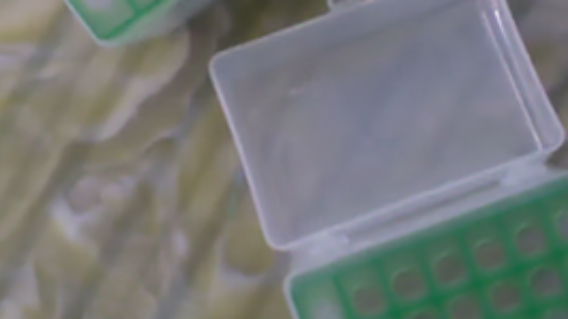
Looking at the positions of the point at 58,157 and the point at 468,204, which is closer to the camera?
the point at 468,204

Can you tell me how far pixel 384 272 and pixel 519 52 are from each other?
0.106 meters

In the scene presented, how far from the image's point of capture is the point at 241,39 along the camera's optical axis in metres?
0.494

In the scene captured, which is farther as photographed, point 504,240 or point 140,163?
point 140,163

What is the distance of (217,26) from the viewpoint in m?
0.494

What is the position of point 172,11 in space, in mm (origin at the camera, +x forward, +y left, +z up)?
(408, 47, 62)

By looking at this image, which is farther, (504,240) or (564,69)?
(564,69)

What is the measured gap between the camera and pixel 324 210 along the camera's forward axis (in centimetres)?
50.2

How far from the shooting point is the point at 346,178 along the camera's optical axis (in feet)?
1.637

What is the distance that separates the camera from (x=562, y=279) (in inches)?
14.50

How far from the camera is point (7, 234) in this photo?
511 millimetres

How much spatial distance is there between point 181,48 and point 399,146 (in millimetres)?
123

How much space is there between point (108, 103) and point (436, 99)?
16.8 cm

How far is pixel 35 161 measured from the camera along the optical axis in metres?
0.506

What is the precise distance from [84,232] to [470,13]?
227 mm

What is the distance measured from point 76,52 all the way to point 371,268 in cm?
21.0

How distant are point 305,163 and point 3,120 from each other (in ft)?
0.509

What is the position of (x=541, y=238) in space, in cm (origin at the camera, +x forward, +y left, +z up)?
(36.8, -9.9, -3.0)

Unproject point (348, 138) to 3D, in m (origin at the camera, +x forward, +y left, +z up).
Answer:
(0.496, -0.033, 0.011)

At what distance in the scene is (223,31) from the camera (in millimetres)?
494

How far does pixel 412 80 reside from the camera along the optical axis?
49.0 cm
